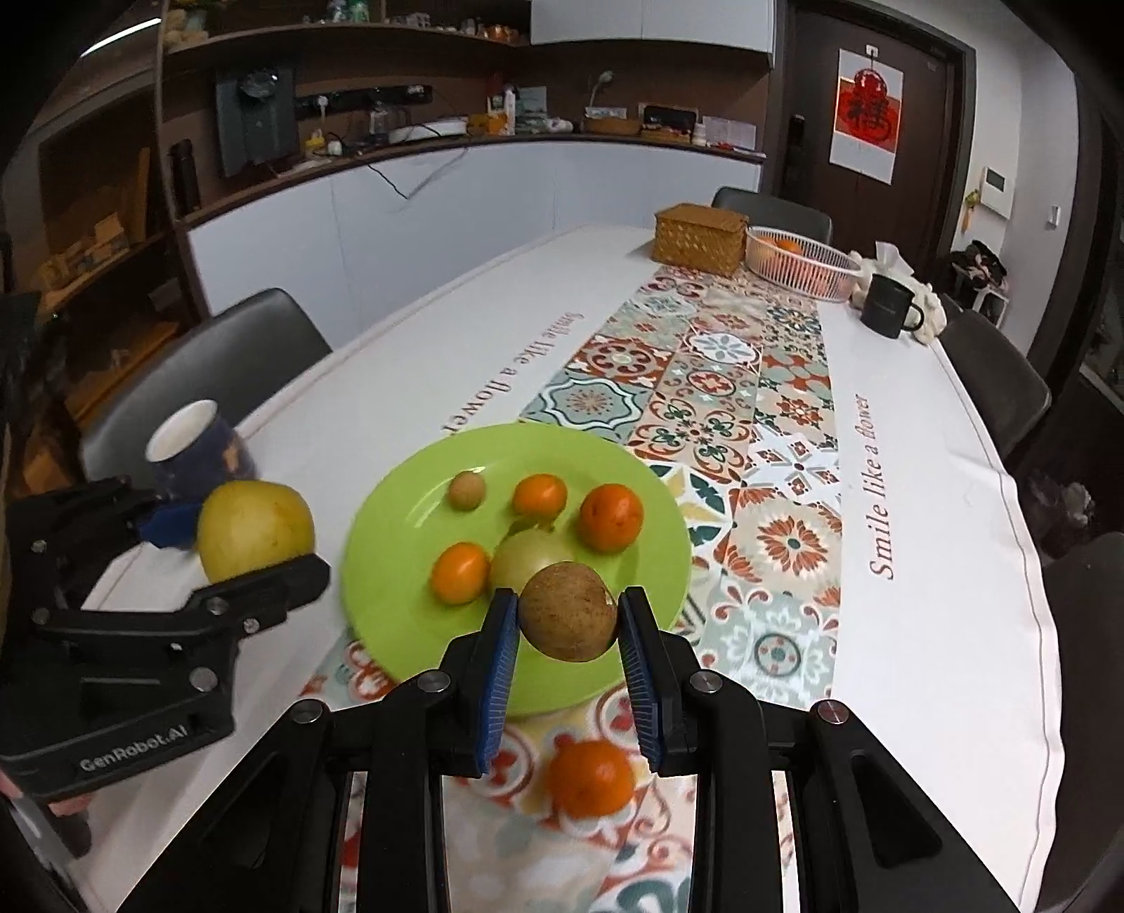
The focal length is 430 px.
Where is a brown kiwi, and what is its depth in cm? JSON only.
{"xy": [567, 609], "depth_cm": 10.8}
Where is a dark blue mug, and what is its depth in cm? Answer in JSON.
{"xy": [216, 458], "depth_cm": 25.8}
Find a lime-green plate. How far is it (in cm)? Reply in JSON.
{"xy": [404, 524], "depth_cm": 28.1}
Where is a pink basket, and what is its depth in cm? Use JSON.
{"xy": [825, 274], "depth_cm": 62.8}
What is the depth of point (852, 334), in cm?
56.4
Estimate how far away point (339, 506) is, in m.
0.31
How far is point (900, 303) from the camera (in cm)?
53.4
